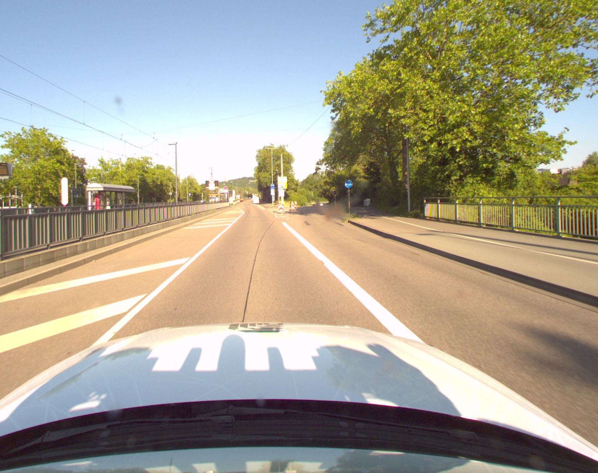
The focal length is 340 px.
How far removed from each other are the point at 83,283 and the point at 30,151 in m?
46.1

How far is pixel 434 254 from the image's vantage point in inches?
396

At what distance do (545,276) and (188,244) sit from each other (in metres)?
9.53

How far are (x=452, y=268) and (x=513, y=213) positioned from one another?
10.5 meters

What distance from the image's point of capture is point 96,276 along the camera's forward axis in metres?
6.45

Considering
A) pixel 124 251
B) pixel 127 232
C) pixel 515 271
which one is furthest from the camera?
pixel 127 232

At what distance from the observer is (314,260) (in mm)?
8750

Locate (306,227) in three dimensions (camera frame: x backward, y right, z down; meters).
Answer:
(-19.24, 0.26, -0.53)

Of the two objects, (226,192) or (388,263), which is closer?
(388,263)

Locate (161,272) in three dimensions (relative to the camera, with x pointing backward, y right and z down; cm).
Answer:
(-697, -298, 77)

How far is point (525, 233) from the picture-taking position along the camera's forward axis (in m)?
13.4

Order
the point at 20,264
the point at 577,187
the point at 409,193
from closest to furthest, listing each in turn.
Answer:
the point at 20,264 < the point at 577,187 < the point at 409,193

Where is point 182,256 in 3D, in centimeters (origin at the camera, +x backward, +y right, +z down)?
(-885, -320, 55)

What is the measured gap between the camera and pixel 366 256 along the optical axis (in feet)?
31.0

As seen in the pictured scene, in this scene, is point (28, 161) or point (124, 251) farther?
point (28, 161)

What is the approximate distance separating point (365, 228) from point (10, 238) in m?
15.7

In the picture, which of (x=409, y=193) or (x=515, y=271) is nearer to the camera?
(x=515, y=271)

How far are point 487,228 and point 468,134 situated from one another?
6.24 m

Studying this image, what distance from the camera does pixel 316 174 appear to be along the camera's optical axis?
72.7 m

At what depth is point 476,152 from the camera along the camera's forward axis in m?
20.4

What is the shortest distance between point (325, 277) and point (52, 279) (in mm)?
5425

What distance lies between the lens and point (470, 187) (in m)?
19.4

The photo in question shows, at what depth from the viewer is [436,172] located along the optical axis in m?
20.7
